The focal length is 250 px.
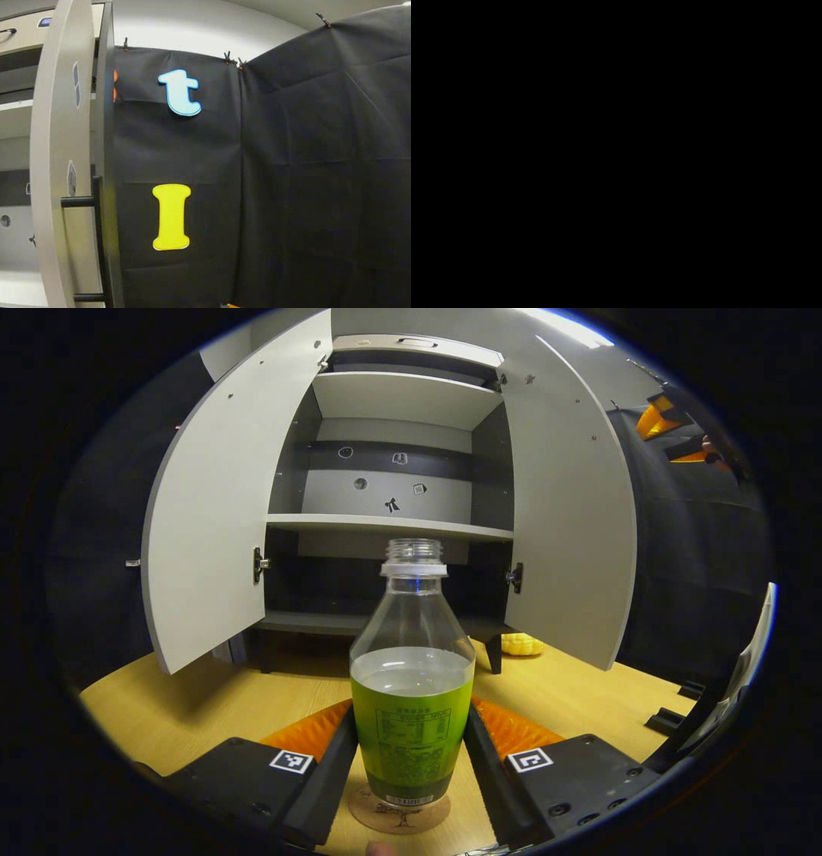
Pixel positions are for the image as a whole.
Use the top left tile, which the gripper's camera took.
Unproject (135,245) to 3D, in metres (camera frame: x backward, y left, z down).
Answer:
(-0.901, 0.279, 0.419)

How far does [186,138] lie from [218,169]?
0.215 metres

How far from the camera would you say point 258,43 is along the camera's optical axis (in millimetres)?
1504

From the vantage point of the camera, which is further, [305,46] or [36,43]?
[305,46]

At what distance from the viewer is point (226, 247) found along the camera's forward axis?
3.491 ft

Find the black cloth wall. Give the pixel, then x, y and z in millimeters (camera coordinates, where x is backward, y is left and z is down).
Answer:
(355, 187), at (-681, -485, 90)

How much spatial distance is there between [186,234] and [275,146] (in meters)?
0.569

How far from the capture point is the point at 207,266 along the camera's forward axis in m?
1.012

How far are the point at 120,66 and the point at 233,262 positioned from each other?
1.171m

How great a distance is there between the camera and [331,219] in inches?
28.90

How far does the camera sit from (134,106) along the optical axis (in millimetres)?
1014

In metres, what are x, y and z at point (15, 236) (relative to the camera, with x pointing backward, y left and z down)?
(-0.524, 0.557, 0.254)

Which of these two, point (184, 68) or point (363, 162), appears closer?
point (363, 162)

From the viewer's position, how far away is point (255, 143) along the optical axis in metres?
1.120

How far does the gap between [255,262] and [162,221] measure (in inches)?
18.50

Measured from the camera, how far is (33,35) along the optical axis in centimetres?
38.2

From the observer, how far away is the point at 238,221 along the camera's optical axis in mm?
1109

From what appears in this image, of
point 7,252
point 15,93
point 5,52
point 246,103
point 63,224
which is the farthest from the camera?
point 246,103
